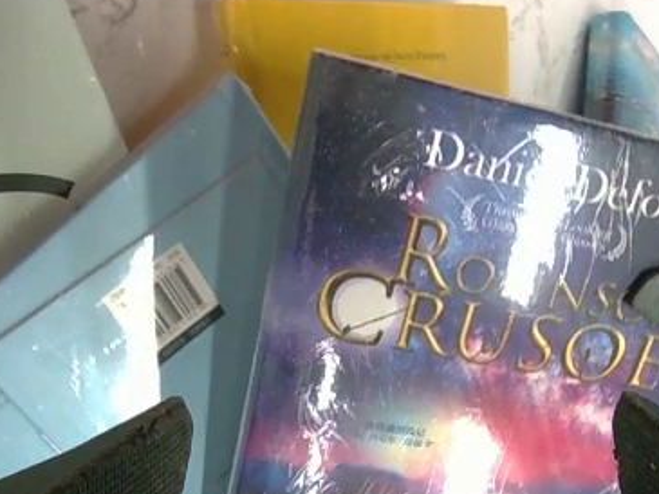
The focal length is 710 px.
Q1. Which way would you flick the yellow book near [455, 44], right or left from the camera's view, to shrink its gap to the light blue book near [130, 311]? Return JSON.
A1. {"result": "left"}

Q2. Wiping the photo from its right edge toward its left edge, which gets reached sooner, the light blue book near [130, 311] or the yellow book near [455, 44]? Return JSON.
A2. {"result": "the yellow book"}

